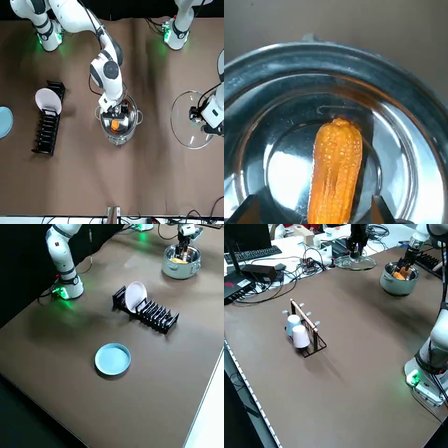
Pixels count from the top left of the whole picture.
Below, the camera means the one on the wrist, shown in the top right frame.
Query: Relative to the gripper's current aim, how far over and up or down is the corn near (334, 173)? (in cm)
Result: right: 1.5; up: 0.9
Query: Please estimate how far the corn near (334, 173) lies ahead of the gripper tips along its pointing axis. (in cm) Digits only.
Result: 3.0
